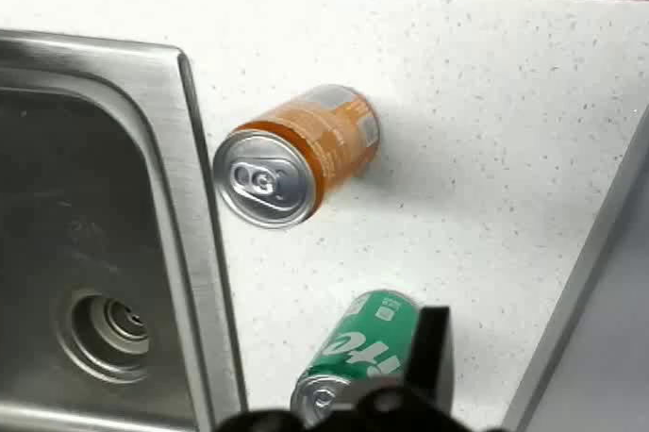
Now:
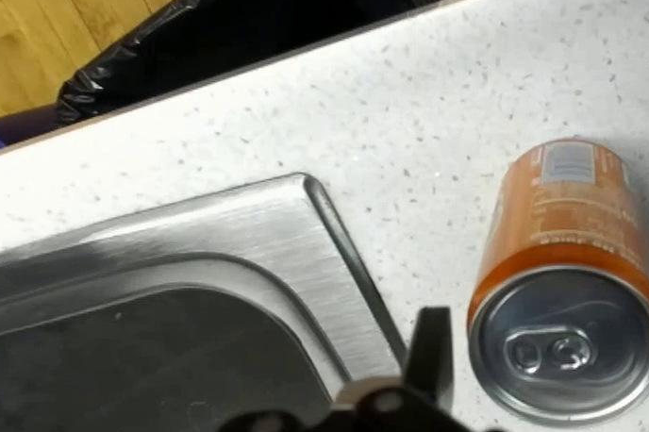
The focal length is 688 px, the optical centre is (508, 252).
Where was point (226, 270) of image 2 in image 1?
[109, 94]
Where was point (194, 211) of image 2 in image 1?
[99, 47]
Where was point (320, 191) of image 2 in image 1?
[186, 65]
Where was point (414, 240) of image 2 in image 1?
[238, 117]
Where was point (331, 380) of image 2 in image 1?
[157, 195]
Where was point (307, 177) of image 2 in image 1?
[181, 53]
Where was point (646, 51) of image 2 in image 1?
[402, 52]
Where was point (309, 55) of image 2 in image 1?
out of view
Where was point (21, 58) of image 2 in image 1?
out of view
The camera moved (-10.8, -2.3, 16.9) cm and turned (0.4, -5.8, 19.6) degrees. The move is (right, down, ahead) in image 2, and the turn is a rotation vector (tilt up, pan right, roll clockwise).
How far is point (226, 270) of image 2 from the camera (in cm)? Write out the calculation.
Match in image 1: (109, 94)
Lens distortion: small
With the camera's turn undone = (109, 94) rotated by (-0.4, 5.8, -19.6) degrees = (170, 231)
Shift in x = 170 − 226 = -56 px
Pixels from centre = 170 − 508 = -338 px
Depth = (focal length × move right − pixels from centre × move ahead) / shift = (688 × (-10.8) − (-338) × 16.9) / (-56) = (-7430.4 − (-5712.2)) / (-56) = -1718.2 / (-56) = 30.7 cm
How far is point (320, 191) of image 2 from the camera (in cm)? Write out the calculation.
Match in image 1: (186, 65)
Lens distortion: small
With the camera's turn undone = (186, 65) rotated by (-0.4, 5.8, -19.6) degrees = (226, 180)
Shift in x = 226 − 320 = -94 px
Pixels from centre = 226 − 508 = -282 px
Depth = (focal length × move right − pixels from centre × move ahead) / shift = (688 × (-10.8) − (-282) × 16.9) / (-94) = (-7430.4 − (-4765.8)) / (-94) = -2664.6 / (-94) = 28.3 cm
